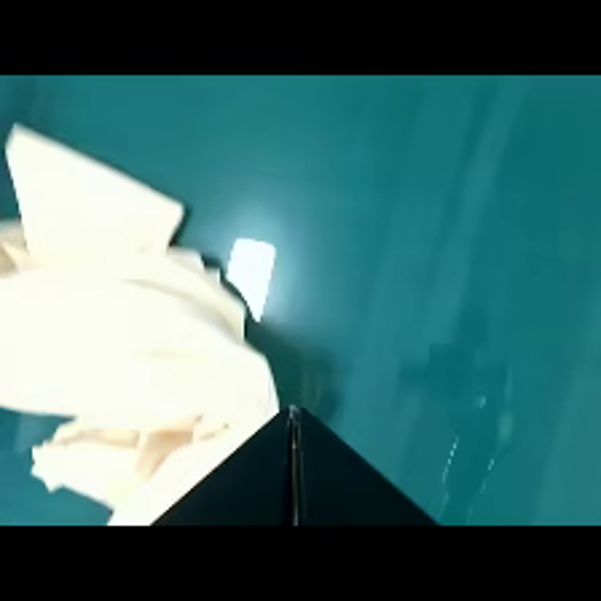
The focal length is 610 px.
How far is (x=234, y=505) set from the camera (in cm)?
11.0

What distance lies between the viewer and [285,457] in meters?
0.133

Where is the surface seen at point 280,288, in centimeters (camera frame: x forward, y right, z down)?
(44.7, 1.4, -3.3)

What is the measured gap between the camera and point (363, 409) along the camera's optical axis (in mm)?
440

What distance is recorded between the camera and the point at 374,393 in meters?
0.438

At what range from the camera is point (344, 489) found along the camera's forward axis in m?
0.117

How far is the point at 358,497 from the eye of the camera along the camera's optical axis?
0.114 metres

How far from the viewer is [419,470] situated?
17.01 inches

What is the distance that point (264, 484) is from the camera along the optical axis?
119 mm

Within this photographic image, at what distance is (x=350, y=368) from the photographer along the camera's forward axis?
1.445ft

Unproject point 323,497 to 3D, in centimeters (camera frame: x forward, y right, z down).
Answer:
(11.9, 1.2, 3.2)
